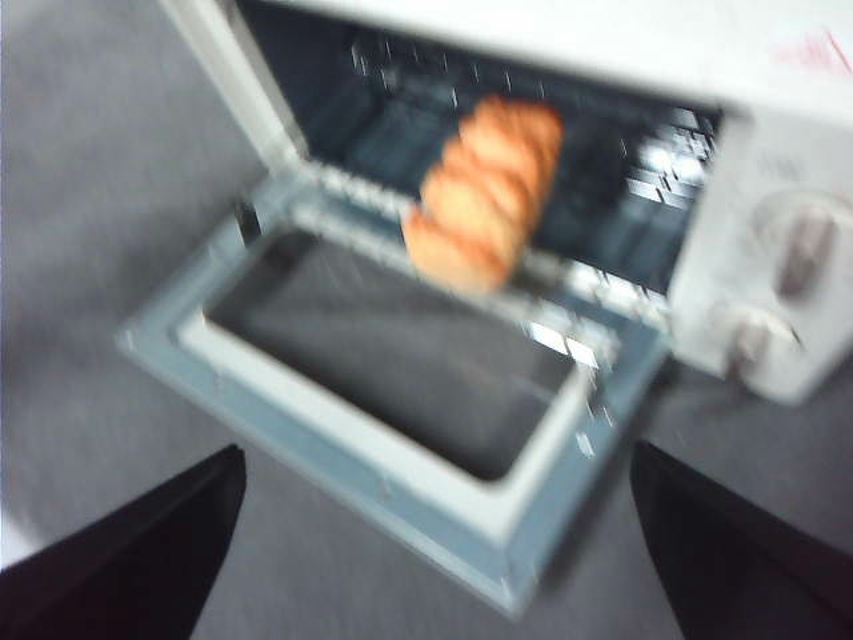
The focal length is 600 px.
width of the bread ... 0.059 meters
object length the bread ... 0.103 meters
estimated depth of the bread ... 0.284 meters
